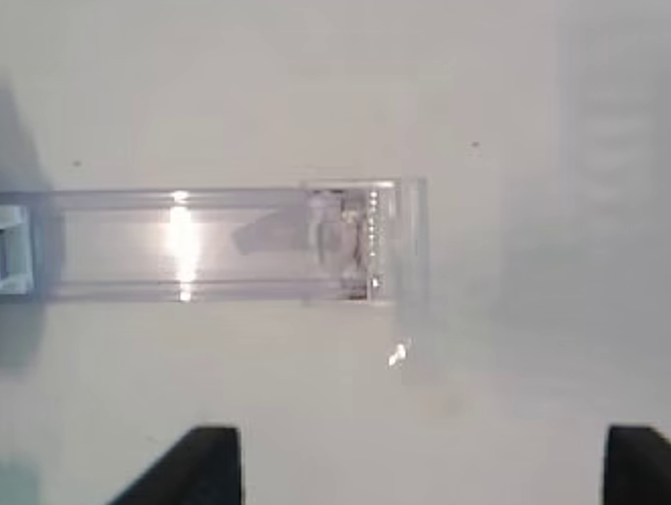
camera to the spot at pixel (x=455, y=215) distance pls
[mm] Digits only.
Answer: 300
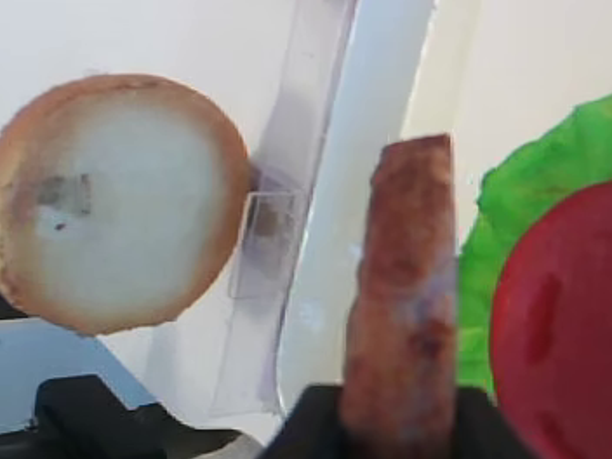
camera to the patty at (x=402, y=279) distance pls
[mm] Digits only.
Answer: 110
